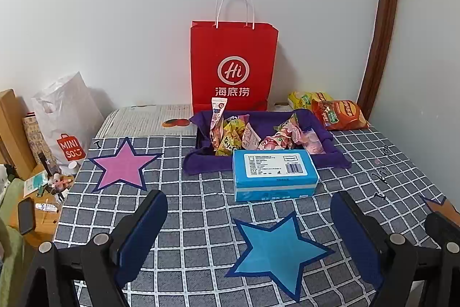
Query: What's the z-distance of the blue box at 263,175 from the camera in cm? Digits only.
Result: 38.9
Query: What's the z-distance of the orange chip bag at 336,114 from the camera in cm? Digits only.
Result: 64.5
Query: What's the z-distance of the purple felt tray at 201,160 from the camera in cm? Digits only.
Result: 44.9
Query: What's the z-distance of the red paper bag at 231,55 from the camera in cm? Digits only.
Result: 55.3
Query: the blue box at 263,175 how wide
Give it in cm. Digits only.
Result: 9.6
Query: What size is the blue box at 263,175 along its longest edge in cm? Digits only.
Result: 15.6
Query: Taking depth into account, what's the distance between the purple felt tray at 201,160 and the orange chip bag at 336,114 in cm? Digits only.
Result: 43.1
